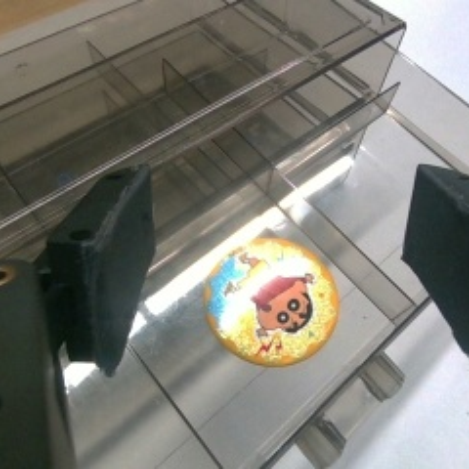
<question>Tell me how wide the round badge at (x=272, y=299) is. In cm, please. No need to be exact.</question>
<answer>about 4 centimeters</answer>
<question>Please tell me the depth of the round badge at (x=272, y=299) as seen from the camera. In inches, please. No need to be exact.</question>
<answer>about 5 inches</answer>
